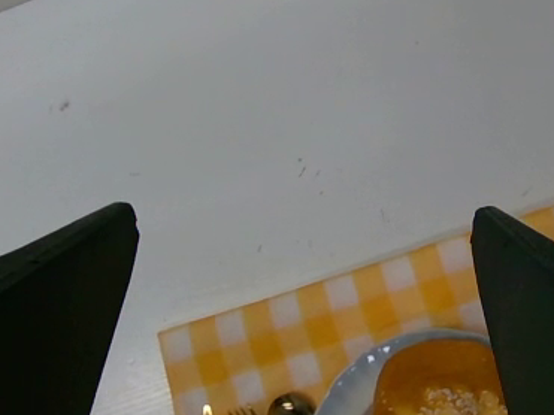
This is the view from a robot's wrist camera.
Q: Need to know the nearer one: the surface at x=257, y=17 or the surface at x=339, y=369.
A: The surface at x=339, y=369.
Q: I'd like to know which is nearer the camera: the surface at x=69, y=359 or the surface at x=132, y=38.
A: The surface at x=69, y=359.
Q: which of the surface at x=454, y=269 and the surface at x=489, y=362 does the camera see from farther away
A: The surface at x=454, y=269.
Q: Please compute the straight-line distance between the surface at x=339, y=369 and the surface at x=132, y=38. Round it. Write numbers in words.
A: Thirty-nine centimetres.
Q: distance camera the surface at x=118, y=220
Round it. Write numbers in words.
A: Fourteen centimetres.
